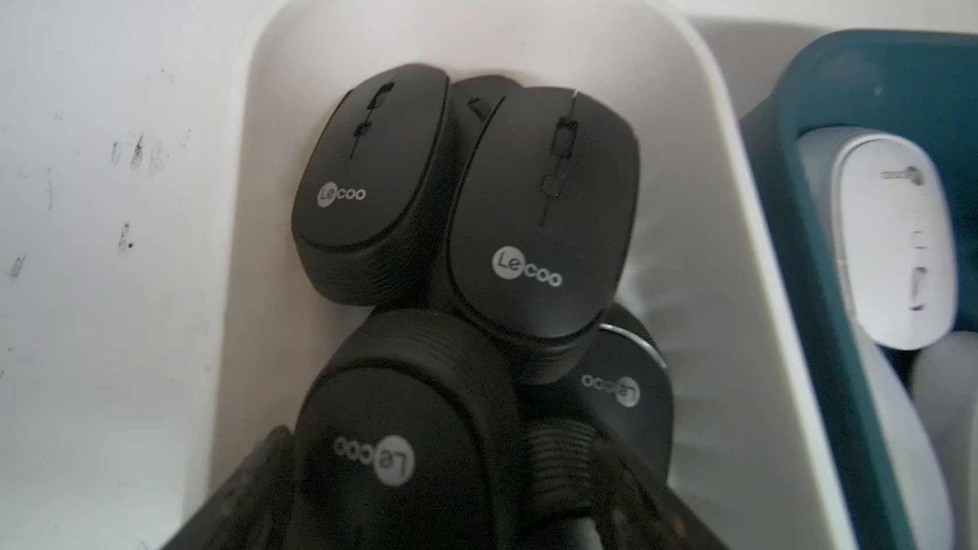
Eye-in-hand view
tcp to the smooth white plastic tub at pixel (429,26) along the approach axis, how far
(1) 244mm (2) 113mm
2
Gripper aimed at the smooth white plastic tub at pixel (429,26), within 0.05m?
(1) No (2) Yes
1
